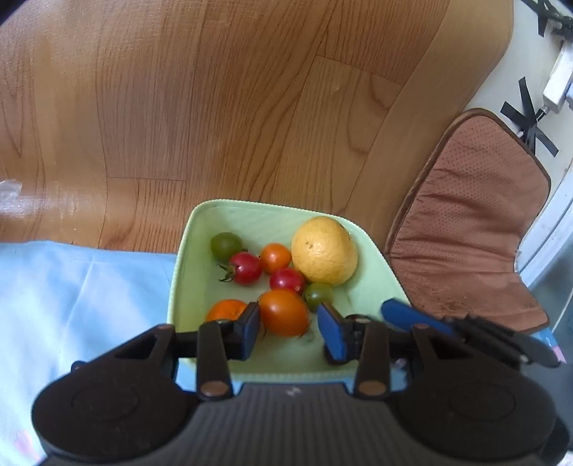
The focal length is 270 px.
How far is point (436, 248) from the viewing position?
1.100ft

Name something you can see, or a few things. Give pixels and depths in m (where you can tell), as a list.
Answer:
- pale green bowl [186,258]: 0.181 m
- brown cushion [476,222]: 0.335 m
- light blue cloth [72,286]: 0.167 m
- wooden floor [214,107]: 0.193 m
- yellow citrus fruit [324,250]: 0.223 m
- orange tomato [284,313]

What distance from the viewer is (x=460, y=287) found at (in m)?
0.31

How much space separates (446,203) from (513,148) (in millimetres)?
136

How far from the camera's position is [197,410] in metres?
0.05

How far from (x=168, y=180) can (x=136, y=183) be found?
35mm

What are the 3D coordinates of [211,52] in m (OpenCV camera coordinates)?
(-0.061, -0.145, 0.155)

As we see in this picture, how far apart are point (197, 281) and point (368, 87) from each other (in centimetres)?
21.7

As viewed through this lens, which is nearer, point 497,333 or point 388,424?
point 388,424

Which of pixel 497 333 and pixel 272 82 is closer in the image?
pixel 497 333

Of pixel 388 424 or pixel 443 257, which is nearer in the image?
pixel 388 424

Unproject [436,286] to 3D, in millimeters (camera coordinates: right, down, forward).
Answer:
(175, 50, 292)

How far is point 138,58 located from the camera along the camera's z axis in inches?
5.60

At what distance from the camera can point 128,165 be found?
21.3cm

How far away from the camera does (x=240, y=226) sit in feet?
0.84

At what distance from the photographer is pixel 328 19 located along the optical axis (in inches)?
5.72

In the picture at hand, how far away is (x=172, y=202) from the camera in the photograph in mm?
249

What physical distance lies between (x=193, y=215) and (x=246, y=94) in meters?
0.11
